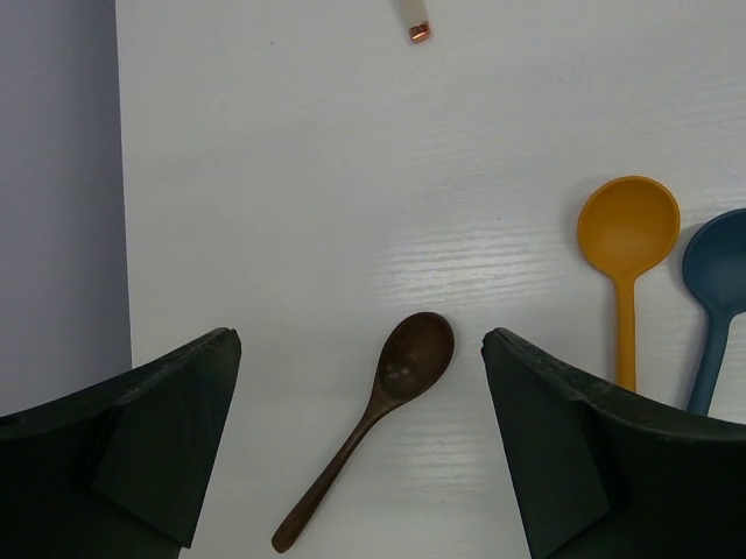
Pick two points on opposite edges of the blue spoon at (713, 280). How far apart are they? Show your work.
Physical size ≈ 7.3 cm
Opposite edges: (713, 219), (713, 391)
Apparent size = 391 − 219 = 172 px
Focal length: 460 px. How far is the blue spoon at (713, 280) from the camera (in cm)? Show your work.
Depth = focal length × physical size / apparent size = 460 × 7.3 / 172 = 19.5 cm
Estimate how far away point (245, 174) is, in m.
0.274
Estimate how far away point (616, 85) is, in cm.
21.5
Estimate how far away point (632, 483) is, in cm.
6.4
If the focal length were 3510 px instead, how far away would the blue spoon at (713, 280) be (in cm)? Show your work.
Depth = focal length × physical size / apparent size = 3510 × 7.3 / 172 = 149.0 cm
